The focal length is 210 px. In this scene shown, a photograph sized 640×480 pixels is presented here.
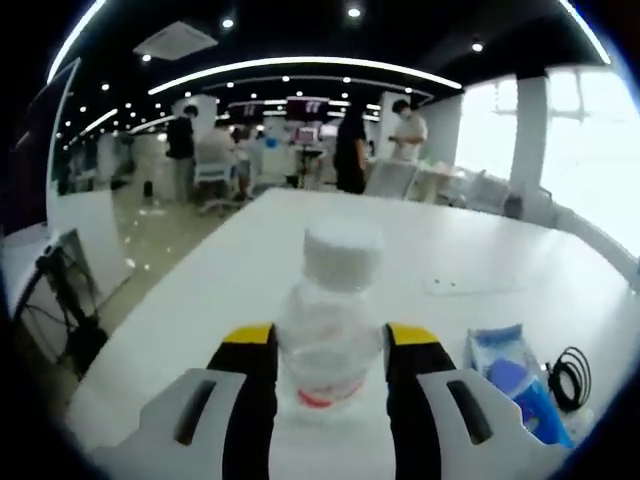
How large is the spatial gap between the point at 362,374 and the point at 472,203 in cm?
262.1

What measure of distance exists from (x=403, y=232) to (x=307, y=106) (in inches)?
105.97

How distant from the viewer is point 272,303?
0.877 ft

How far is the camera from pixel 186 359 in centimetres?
16.1

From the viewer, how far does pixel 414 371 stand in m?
0.061

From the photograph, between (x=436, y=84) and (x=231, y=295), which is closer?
(x=231, y=295)

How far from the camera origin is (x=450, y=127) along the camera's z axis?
3740mm

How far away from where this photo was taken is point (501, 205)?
1856 millimetres

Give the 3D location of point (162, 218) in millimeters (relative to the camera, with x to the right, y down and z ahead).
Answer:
(-2401, -229, 2377)

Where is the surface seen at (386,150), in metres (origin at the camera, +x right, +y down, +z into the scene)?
(1.469, -2.128, 4.967)

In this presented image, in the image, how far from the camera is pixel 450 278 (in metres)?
0.343

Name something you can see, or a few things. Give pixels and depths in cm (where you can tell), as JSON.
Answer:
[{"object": "clear plastic bottle", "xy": [332, 325]}, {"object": "white table", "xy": [480, 260], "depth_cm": 41.1}]

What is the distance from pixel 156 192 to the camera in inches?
118.73

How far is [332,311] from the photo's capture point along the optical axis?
0.079 m

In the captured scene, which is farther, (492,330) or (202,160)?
(202,160)

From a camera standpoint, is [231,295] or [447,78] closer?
[231,295]

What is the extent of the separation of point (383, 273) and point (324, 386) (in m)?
0.285

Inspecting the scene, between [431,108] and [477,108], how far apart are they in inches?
84.04
